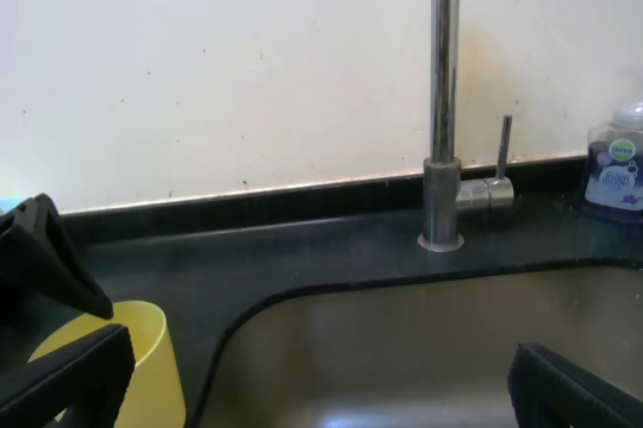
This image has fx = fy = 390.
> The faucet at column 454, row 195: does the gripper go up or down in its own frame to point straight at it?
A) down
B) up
A
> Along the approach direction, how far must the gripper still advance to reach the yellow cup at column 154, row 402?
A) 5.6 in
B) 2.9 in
B
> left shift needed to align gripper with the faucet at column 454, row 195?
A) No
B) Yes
A
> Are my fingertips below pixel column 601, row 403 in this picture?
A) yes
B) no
B
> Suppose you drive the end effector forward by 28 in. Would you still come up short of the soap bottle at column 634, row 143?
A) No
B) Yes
A
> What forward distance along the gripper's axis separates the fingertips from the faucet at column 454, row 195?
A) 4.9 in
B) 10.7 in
B
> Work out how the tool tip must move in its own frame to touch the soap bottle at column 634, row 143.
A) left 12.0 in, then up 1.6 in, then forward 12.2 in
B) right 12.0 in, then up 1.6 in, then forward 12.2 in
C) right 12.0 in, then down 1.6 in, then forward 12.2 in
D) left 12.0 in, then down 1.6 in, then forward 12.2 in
C
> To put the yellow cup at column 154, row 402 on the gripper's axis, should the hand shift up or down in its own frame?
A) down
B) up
A
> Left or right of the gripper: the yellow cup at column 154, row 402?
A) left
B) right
A
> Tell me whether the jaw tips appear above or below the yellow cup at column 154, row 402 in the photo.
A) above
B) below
A
